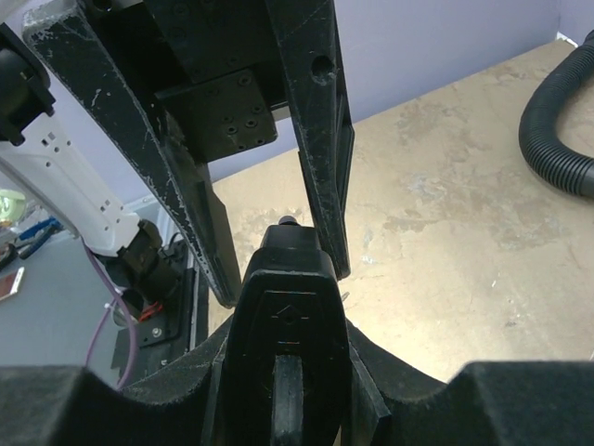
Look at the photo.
estimated depth of pixel (x=11, y=319) (m): 0.779
d(pixel (x=200, y=81), pixel (x=11, y=319)) (m): 0.849
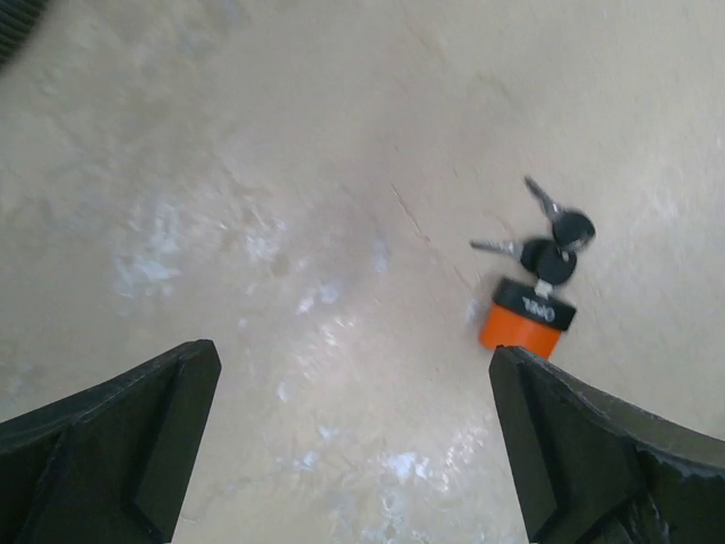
estimated depth of pixel (x=375, y=426) (m): 0.315
d(pixel (x=107, y=510), pixel (x=262, y=359)) (m): 0.229
